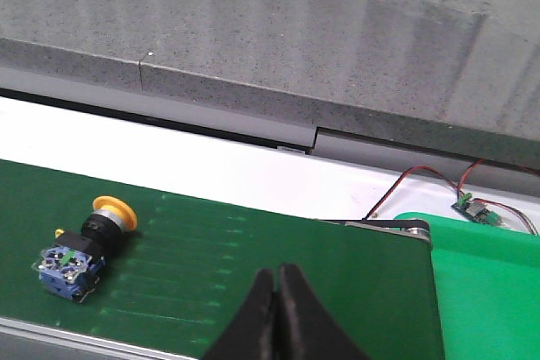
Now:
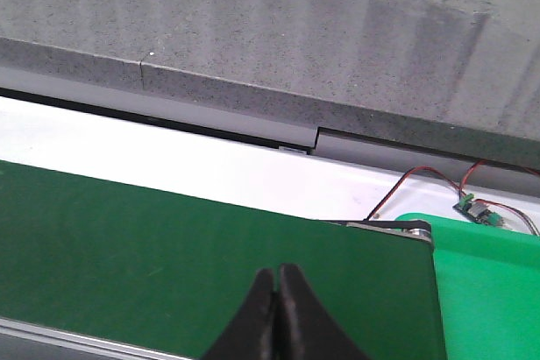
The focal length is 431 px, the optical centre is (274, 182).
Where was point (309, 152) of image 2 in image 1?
[307, 152]
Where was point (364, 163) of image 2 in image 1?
[362, 163]
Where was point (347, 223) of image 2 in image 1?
[346, 223]
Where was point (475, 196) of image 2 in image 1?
[473, 196]
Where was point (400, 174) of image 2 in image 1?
[398, 174]
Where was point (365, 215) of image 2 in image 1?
[364, 215]
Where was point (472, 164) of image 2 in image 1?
[471, 163]
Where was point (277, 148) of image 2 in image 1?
[276, 148]
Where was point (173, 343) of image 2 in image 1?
[172, 342]
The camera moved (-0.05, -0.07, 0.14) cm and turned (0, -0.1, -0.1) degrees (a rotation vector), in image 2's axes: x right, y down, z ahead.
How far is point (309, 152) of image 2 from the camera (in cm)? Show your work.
Match in image 1: (307, 152)
Lens distortion: small
Corrected for the turn = (307, 152) rotated by (0, 0.1, 0.1) degrees = (308, 152)
Parallax in x = 308 - 309 = -1 px, too small to triangulate
Depth by eye ~ 58.9 cm
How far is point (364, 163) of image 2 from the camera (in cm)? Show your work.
Match in image 1: (362, 163)
Lens distortion: small
Corrected for the turn = (362, 163) rotated by (0, 0.1, 0.1) degrees = (363, 163)
Parallax in x = 363 - 364 = -1 px, too small to triangulate
Depth by eye ~ 57.9 cm
